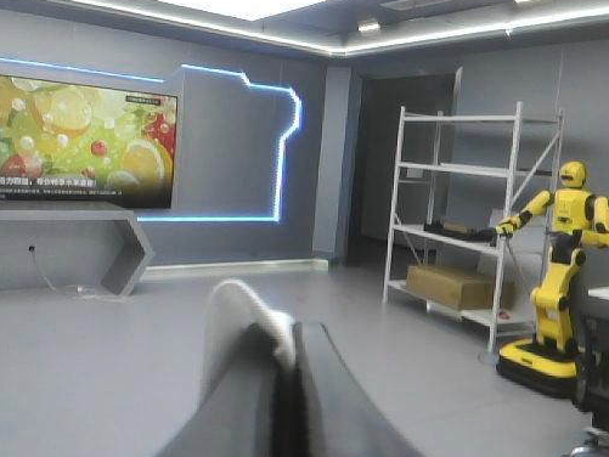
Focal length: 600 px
Of the spot at (x=410, y=147) and the spot at (x=137, y=151), the camera is farther from the spot at (x=410, y=147).
The estimated depth of the spot at (x=383, y=162) from the camera is 5.5 meters.
As the crow flies, the spot at (x=268, y=405) to the spot at (x=137, y=151) is 3.9 meters.
The camera depth at the spot at (x=268, y=405) is 0.1 meters.
Between the spot at (x=229, y=117) and the spot at (x=601, y=137), the one lying at greater depth is the spot at (x=229, y=117).
The camera is separated from the spot at (x=169, y=266) by 4.4 meters.
Between the spot at (x=229, y=117) and the spot at (x=169, y=266), the distance is 1.2 meters.
